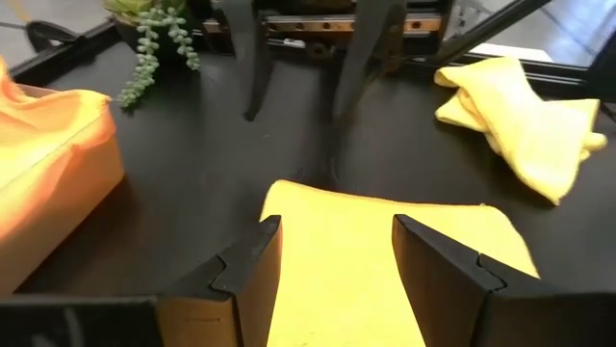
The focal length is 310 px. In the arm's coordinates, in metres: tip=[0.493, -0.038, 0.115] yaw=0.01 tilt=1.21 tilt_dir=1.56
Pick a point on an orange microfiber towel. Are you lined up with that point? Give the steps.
Orange microfiber towel: pixel (61, 173)
Spot straight below the gripper: below the picture
Gap right in the picture: about -0.177 m
Gap up in the picture: about 0.090 m
Picture right, in the arm's axes = (cos(yaw), sin(yaw)) = (cos(0.01), sin(0.01)) = (1.000, 0.010)
Picture up, in the arm's axes = (-sin(yaw), cos(yaw)) = (-0.010, 1.000)
Move = gap right * picture right + gap up * picture up = -0.177 * (1.000, 0.010) + 0.090 * (-0.010, 1.000) = (-0.178, 0.088) m
Target = tip + move = (0.493, -0.038) + (-0.178, 0.088) = (0.315, 0.050) m
Length of the move = sqrt((-0.178)^2 + 0.088^2) = 0.199 m
Lined up (within 0.02 m)? 0.199 >= 0.02, so no
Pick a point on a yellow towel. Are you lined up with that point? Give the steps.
Yellow towel: pixel (537, 130)
Spot straight below the gripper: below the picture
Gap right in the picture: about 0.211 m
Gap up in the picture: about 0.183 m
Picture right, in the arm's axes = (cos(yaw), sin(yaw)) = (cos(0.01), sin(0.01)) = (1.000, 0.010)
Picture up, in the arm's axes = (-sin(yaw), cos(yaw)) = (-0.010, 1.000)
Move = gap right * picture right + gap up * picture up = 0.211 * (1.000, 0.010) + 0.183 * (-0.010, 1.000) = (0.209, 0.185) m
Target = tip + move = (0.493, -0.038) + (0.209, 0.185) = (0.702, 0.147) m
Length of the move = sqrt(0.209^2 + 0.185^2) = 0.279 m
Lined up (within 0.02 m)? 0.279 >= 0.02, so no
